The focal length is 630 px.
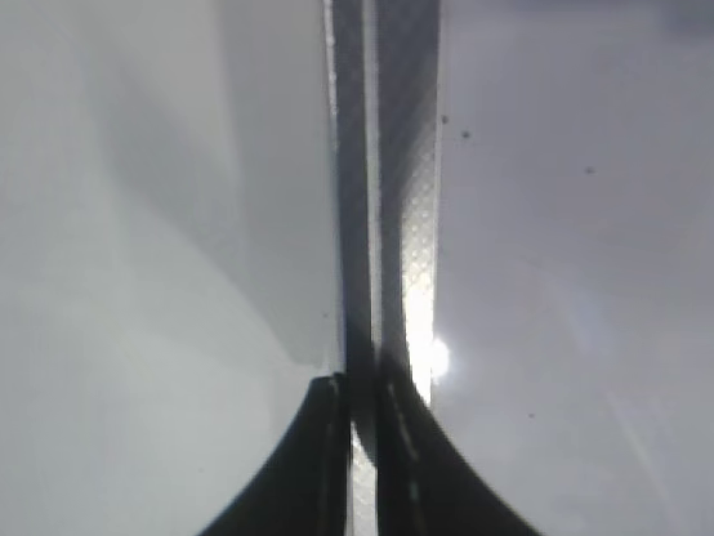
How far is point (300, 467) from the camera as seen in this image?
85mm

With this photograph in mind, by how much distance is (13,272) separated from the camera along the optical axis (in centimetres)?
12.7

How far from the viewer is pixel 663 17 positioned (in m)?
0.100

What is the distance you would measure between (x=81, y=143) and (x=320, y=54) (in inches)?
1.79

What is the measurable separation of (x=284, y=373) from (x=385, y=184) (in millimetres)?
50

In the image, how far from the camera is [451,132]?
0.364 feet

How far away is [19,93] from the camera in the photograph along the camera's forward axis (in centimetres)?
10.9

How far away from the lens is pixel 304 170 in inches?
4.61

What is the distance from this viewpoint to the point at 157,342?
0.134 metres

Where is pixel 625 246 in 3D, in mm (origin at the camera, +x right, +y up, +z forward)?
(51, 4, 121)

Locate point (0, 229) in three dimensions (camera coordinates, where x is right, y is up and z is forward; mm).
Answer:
(-68, 7, 122)

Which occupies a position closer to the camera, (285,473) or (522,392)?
(285,473)

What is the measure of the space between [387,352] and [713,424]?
3.00 inches

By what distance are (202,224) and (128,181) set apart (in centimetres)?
1.6

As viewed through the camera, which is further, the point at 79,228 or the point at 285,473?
the point at 79,228

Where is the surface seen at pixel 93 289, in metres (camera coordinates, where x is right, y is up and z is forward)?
(-0.053, -0.004, 0.128)

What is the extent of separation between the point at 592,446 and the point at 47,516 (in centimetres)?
13.6

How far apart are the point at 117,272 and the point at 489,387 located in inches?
3.22

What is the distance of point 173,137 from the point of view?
0.374 feet

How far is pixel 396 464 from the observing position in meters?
0.088
